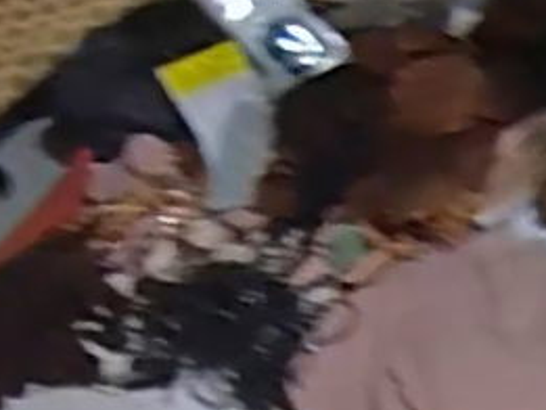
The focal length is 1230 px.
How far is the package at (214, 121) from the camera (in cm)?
99.3
